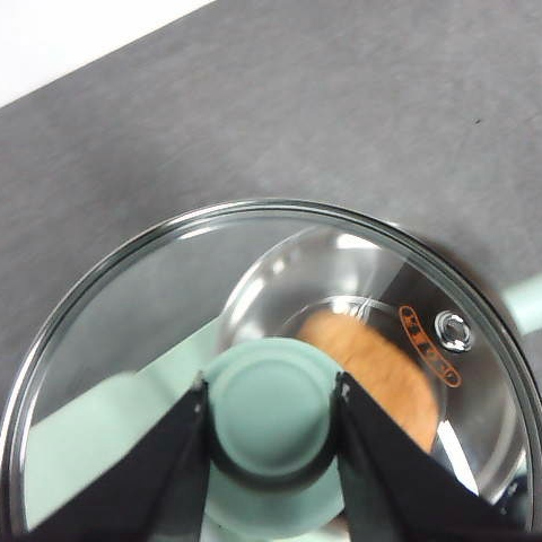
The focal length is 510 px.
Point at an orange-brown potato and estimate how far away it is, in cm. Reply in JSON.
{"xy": [383, 373], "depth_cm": 17.1}
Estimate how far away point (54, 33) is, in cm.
47.2
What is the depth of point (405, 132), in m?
0.490
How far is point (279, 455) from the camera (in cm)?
10.5
